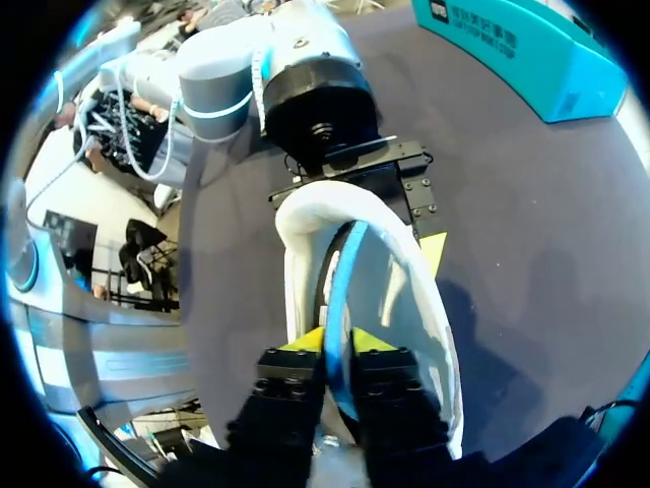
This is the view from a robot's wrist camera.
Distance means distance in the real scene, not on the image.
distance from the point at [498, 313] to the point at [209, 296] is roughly 355 millimeters
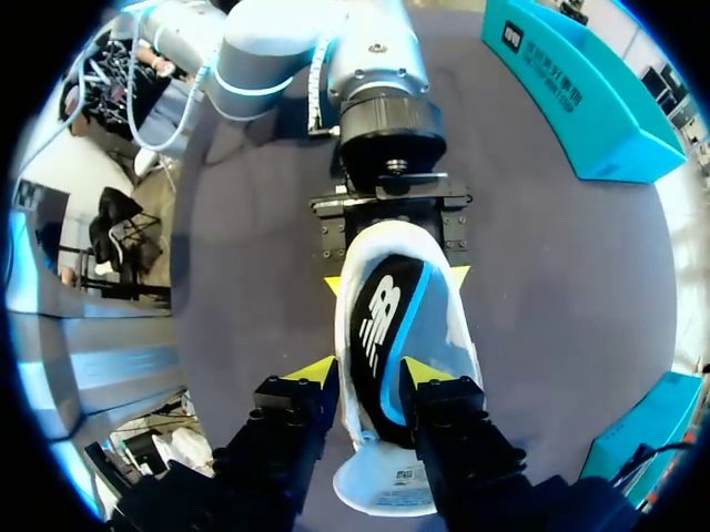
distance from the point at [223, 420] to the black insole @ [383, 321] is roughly 324 millimeters
